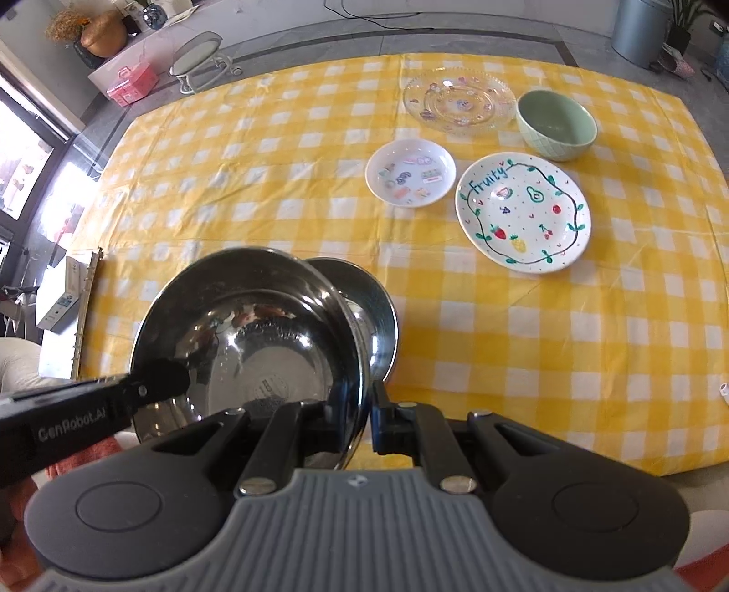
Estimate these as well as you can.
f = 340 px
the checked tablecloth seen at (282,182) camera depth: 39.9 cm
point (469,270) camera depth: 31.5 cm
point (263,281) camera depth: 14.8 cm
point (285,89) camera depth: 47.0 cm
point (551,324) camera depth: 28.2 cm
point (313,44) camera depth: 119.0 cm
